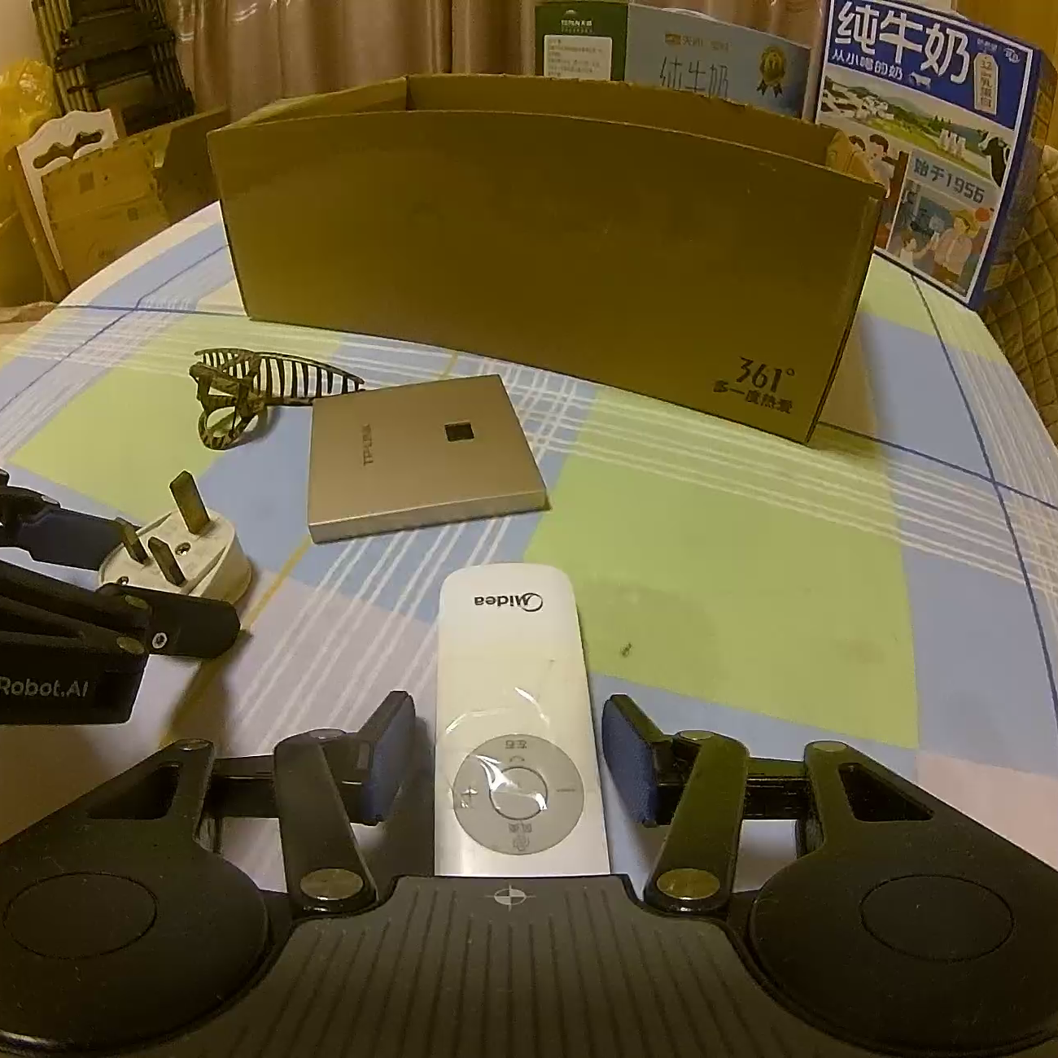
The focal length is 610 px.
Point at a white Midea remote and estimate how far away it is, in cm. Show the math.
Pixel: (511, 733)
Opposite edges: (435, 719), (592, 719)
Apparent size = 592 − 435 = 157 px
Real size ≈ 3.6 cm
Distance from the camera = focal length × real size / apparent size = 610 × 3.6 / 157 = 14.0 cm
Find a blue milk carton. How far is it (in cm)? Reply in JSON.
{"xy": [934, 139], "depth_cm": 34.0}
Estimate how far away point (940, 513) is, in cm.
23.0
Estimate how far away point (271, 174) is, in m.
0.252
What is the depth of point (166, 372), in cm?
30.3
